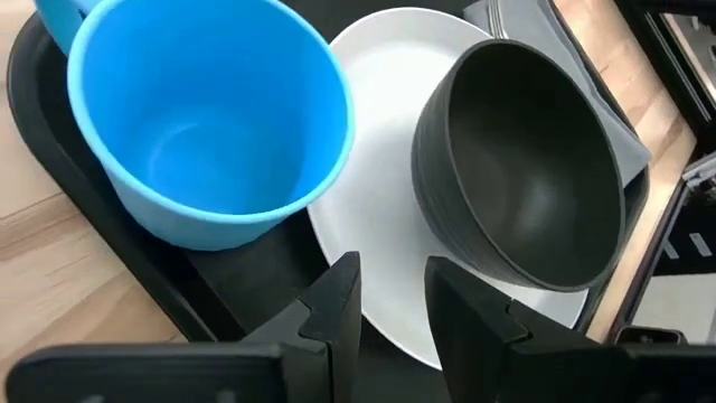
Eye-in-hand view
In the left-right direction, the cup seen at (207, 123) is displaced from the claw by 0.089 m to the left.
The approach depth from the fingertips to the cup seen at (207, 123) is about 0.091 m.
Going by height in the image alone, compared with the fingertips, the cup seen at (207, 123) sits higher.
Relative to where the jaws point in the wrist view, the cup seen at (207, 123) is 0.031 m up.
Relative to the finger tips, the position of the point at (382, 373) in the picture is lower.
